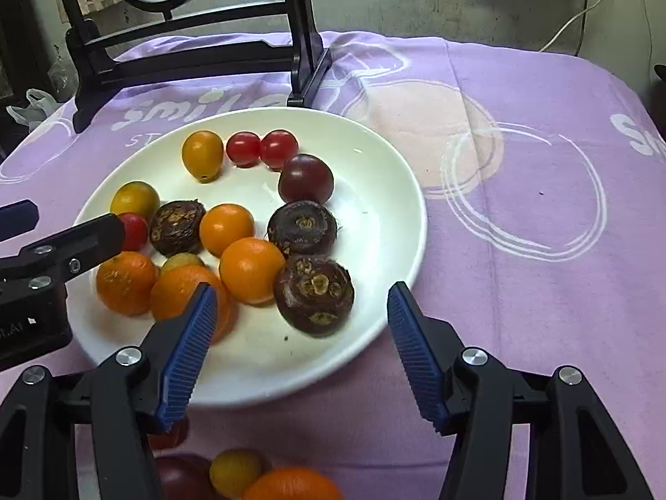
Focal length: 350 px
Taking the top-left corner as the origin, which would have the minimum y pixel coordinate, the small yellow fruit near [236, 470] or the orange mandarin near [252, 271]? the orange mandarin
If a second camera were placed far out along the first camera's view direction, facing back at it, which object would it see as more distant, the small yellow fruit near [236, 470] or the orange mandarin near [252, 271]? the small yellow fruit
